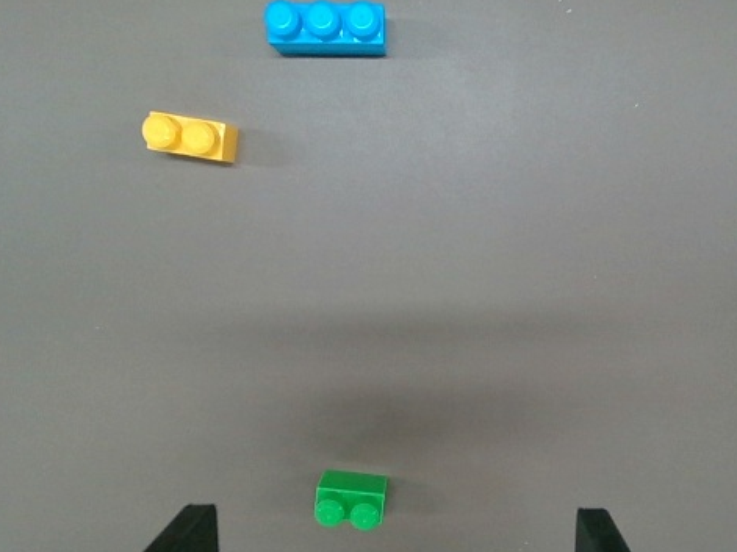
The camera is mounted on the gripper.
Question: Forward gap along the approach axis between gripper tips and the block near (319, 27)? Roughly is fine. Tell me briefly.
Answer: 0.33 m in the pointing direction.

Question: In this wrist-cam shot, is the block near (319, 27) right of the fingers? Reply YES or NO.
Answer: NO

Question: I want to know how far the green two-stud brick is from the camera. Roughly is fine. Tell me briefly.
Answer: Approximately 0.56 m.

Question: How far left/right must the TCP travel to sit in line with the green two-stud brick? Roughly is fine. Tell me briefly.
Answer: 0.07 m left.

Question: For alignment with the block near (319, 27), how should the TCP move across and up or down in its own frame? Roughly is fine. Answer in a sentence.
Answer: Go 0.08 m left and 0.24 m up.

